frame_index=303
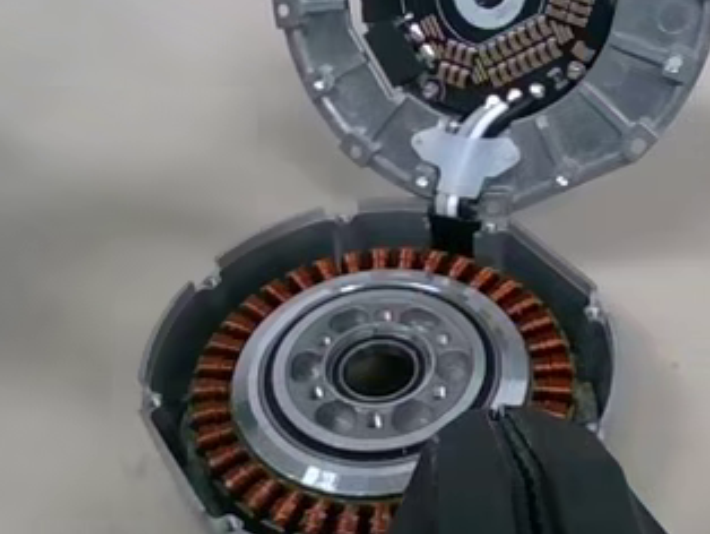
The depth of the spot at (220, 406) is 180 mm.
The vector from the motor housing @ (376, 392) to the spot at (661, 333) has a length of 73 mm.
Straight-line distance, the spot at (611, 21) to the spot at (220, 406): 111 mm.
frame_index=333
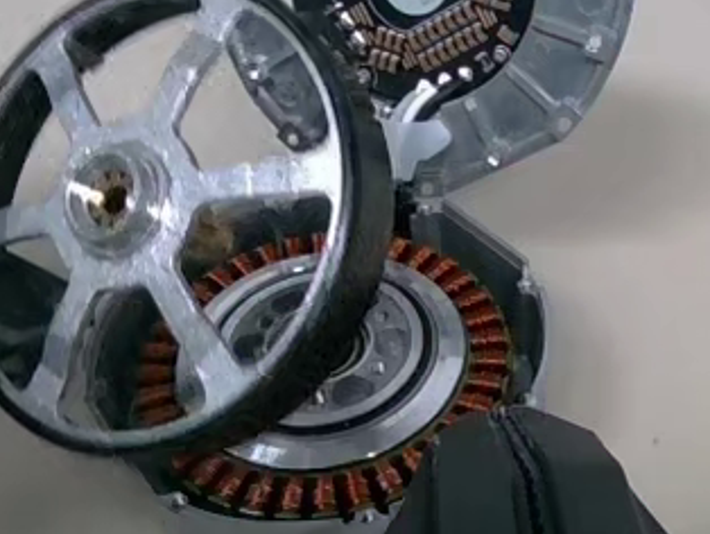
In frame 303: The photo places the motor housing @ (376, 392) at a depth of 177 mm.
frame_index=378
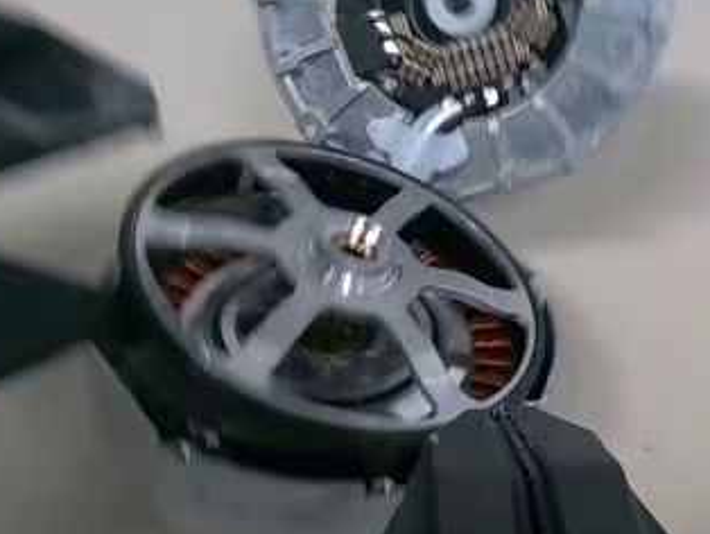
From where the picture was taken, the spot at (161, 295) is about 168 mm away.
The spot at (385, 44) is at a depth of 214 mm.
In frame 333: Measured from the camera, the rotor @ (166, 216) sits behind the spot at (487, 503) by 91 mm.
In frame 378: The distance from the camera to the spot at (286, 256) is 183 mm.
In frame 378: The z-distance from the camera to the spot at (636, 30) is 202 mm.
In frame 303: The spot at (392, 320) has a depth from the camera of 188 mm.
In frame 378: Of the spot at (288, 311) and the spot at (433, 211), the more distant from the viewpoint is the spot at (433, 211).
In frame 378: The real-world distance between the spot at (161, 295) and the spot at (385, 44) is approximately 85 mm.
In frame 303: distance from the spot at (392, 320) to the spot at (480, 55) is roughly 60 mm
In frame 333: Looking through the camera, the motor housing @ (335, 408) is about 172 mm away.
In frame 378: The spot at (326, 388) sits 166 mm from the camera.
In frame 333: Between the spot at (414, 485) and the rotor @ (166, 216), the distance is 96 mm.
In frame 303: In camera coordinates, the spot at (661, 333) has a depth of 204 mm.
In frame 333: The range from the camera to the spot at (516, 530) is 70 mm.
